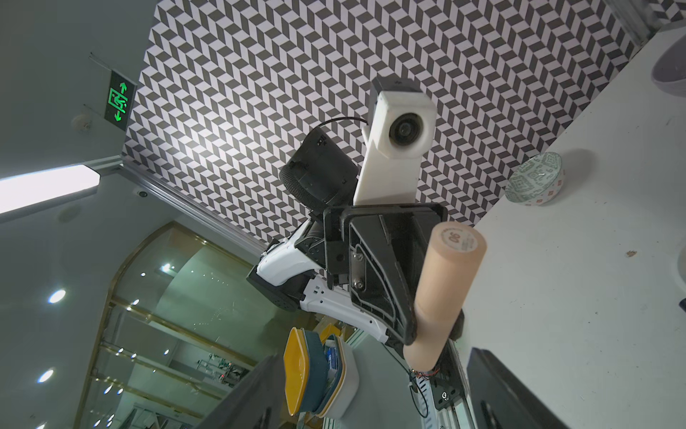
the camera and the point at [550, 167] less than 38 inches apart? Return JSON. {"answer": true}
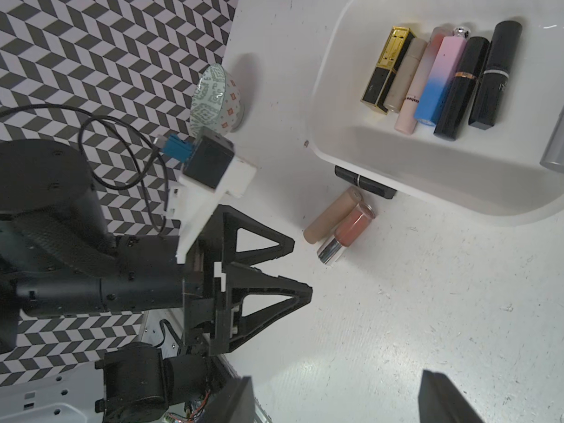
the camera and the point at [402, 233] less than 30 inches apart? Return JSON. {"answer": true}
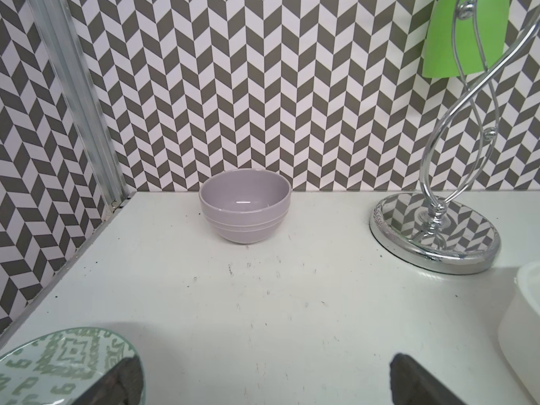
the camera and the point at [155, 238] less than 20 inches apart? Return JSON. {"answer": true}
